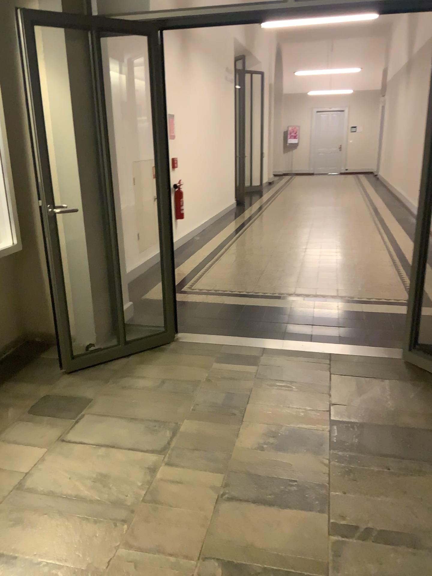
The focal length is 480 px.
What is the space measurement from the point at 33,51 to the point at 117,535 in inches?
94.2

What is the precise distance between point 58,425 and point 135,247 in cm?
219

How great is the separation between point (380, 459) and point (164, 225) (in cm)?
195

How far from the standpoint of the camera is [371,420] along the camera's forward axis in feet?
8.22

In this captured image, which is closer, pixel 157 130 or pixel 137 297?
pixel 157 130

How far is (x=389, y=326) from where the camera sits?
371 centimetres

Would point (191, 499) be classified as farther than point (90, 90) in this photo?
No

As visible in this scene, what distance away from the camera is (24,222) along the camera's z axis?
10.9 ft

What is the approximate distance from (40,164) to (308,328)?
222 cm

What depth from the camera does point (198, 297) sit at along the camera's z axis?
4.42 meters

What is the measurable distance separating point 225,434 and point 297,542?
2.38 feet

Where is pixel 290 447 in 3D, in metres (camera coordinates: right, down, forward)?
(0.36, 0.80, 2.31)

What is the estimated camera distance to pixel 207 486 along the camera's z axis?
2.06 m

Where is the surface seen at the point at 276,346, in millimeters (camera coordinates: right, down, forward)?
(436, 458, 3393)

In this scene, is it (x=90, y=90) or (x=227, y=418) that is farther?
(x=90, y=90)

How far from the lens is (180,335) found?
3594 millimetres

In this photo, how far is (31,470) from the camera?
7.15 ft

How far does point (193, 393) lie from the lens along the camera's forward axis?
2.81 metres

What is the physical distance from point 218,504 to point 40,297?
2186mm

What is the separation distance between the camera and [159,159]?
3146 millimetres

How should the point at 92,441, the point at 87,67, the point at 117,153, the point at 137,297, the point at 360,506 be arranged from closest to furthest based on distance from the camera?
the point at 360,506, the point at 92,441, the point at 87,67, the point at 137,297, the point at 117,153

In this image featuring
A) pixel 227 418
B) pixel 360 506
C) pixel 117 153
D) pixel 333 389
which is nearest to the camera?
pixel 360 506

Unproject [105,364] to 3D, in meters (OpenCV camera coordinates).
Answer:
(-0.72, 0.55, 3.18)
